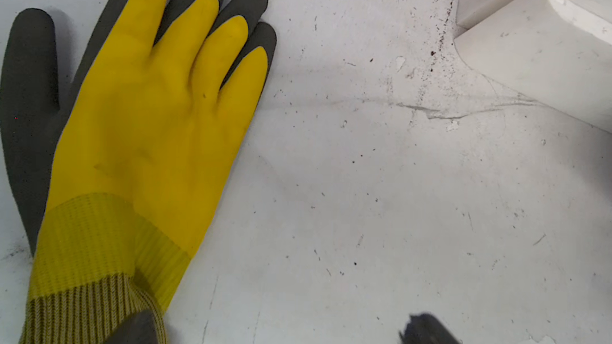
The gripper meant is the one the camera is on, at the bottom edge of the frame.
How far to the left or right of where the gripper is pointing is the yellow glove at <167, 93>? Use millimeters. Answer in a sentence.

Measured left/right from the fingertips, the yellow glove at <167, 93> sits 63 mm left.

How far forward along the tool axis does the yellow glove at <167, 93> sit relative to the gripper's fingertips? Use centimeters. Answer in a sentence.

To be level with the yellow glove at <167, 93>, the gripper must still advance 12 cm.

